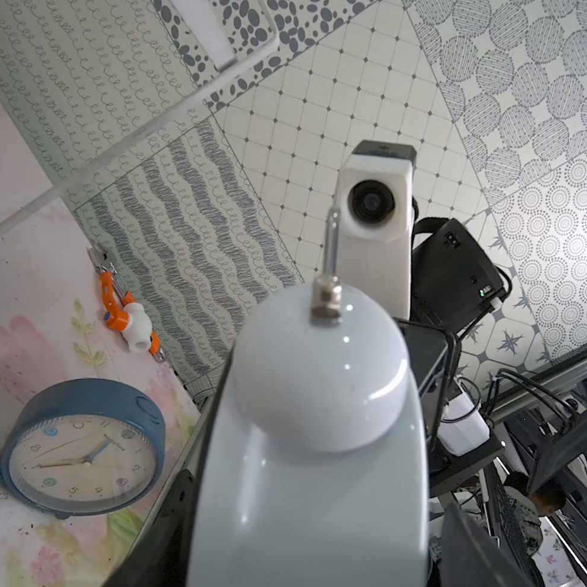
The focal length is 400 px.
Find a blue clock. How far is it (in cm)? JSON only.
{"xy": [81, 459], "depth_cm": 34.8}
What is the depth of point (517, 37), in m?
0.630
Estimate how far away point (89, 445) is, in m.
0.343
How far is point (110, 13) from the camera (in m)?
0.635
